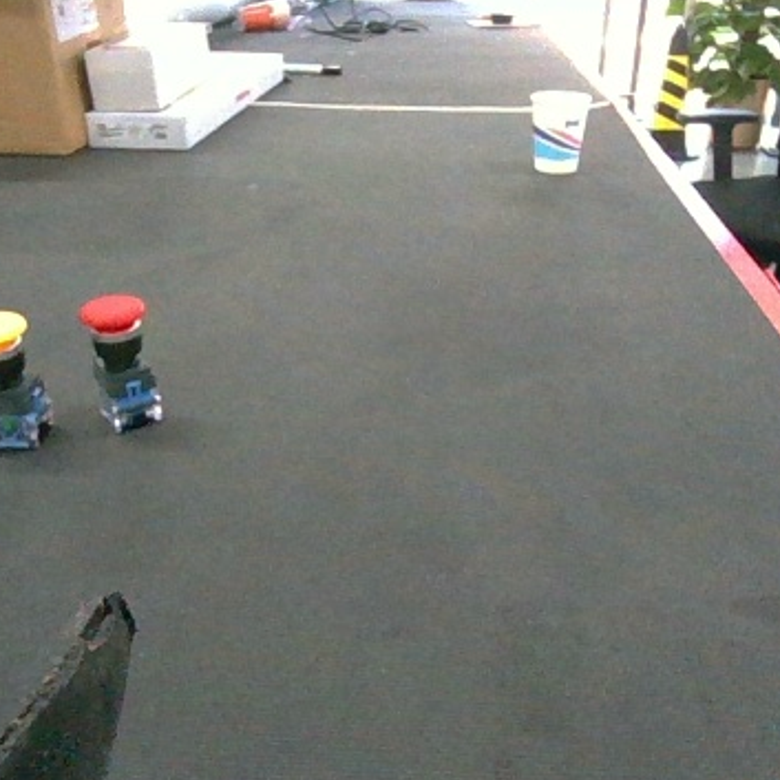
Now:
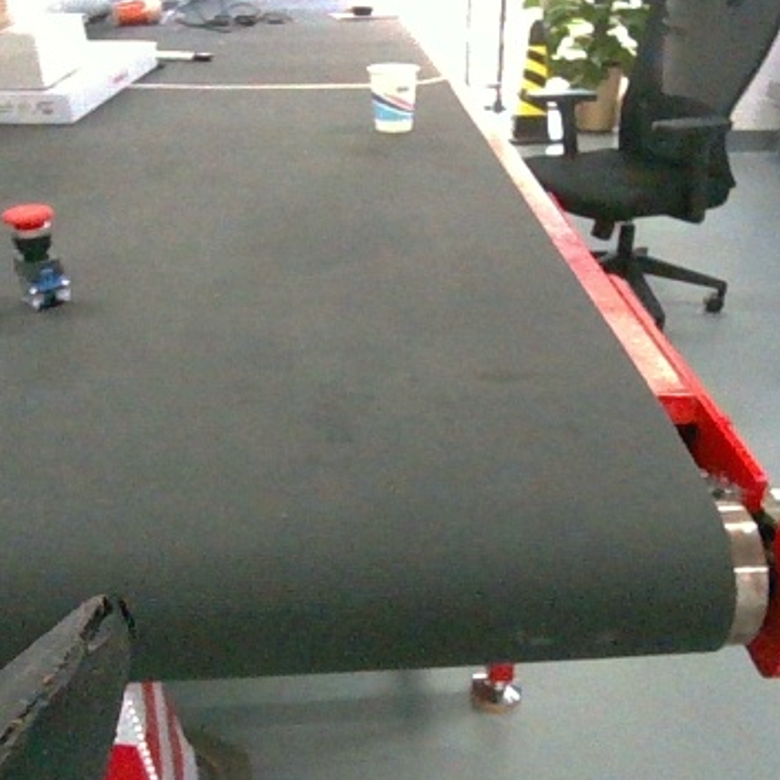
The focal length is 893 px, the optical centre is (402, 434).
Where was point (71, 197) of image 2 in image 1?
[179, 252]
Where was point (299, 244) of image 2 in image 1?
[454, 336]
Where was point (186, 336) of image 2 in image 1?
[312, 492]
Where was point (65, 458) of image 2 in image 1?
[131, 732]
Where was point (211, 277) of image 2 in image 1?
[343, 386]
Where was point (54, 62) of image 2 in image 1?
[171, 80]
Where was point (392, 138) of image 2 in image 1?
[555, 181]
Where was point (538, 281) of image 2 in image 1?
out of view
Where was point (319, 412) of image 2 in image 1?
[506, 660]
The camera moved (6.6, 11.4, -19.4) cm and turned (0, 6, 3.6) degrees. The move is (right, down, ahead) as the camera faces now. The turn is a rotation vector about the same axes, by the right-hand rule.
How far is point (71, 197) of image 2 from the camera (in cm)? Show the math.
In image 1: (179, 252)
Lens distortion: small
With the camera's turn undone = (179, 252) rotated by (0, -6, -3.6) degrees = (65, 264)
Parallax in y = 264 - 197 = 67 px
Pixels from centre = 264 - 434 = -170 px
Depth = (focal length × move down - pixels from centre × move ahead) / parallax = (893 × 11.4 - (-170) × (-19.4)) / 67 = (10180.2 - 3298) / 67 = 6882.2 / 67 = 102.7 cm
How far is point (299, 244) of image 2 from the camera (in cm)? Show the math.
In image 1: (454, 336)
Lens distortion: small
With the camera's turn undone = (454, 336) rotated by (0, -6, -3.6) degrees = (354, 336)
Parallax in y = 336 - 244 = 92 px
Pixels from centre = 336 - 434 = -98 px
Depth = (focal length × move down - pixels from centre × move ahead) / parallax = (893 × 11.4 - (-98) × (-19.4)) / 92 = (10180.2 - 1901.2) / 92 = 8279 / 92 = 90.0 cm
